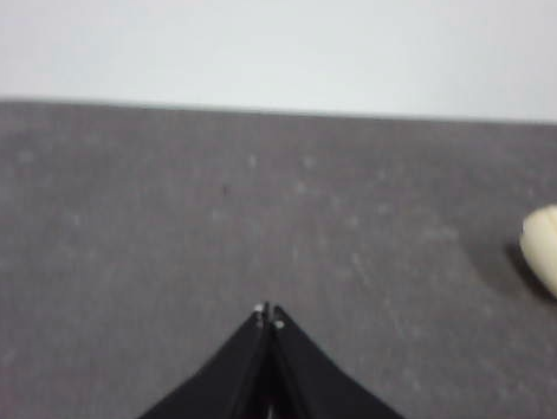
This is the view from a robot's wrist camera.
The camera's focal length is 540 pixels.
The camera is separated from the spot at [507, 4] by 0.70m.
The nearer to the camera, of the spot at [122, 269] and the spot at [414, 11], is the spot at [122, 269].
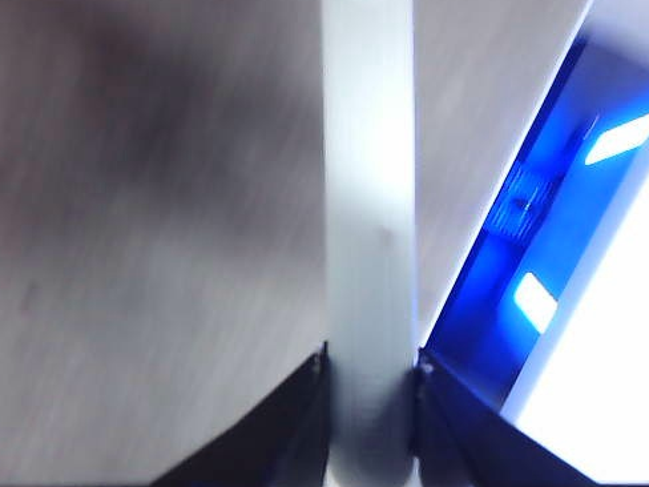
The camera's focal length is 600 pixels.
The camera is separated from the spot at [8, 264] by 0.25m.
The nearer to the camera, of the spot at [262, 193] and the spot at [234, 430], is the spot at [234, 430].
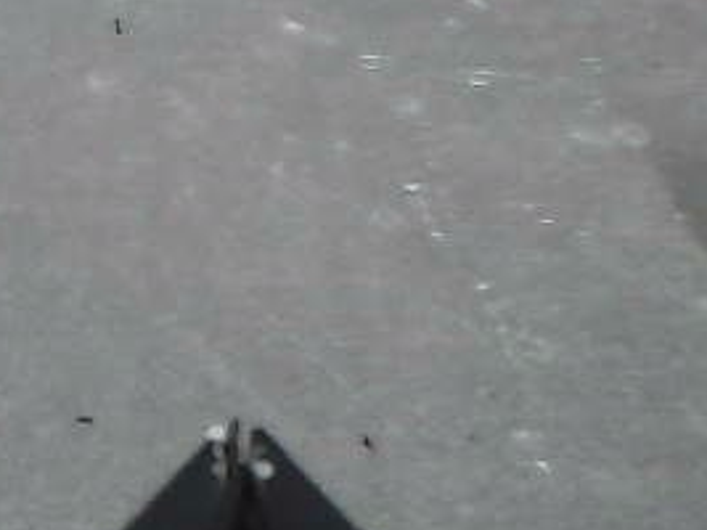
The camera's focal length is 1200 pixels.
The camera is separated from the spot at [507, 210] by 0.41m.
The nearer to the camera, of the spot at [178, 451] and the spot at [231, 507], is the spot at [231, 507].
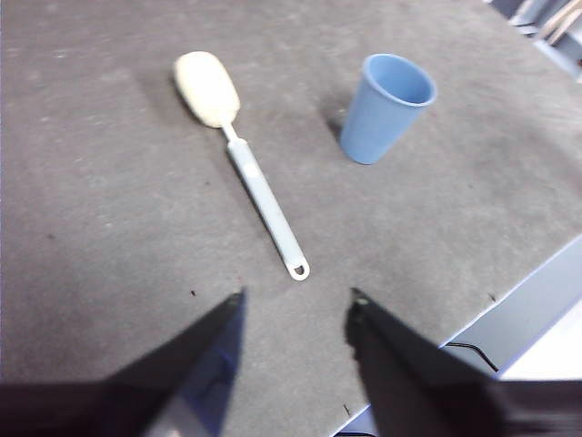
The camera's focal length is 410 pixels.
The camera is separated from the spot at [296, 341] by 0.36m.
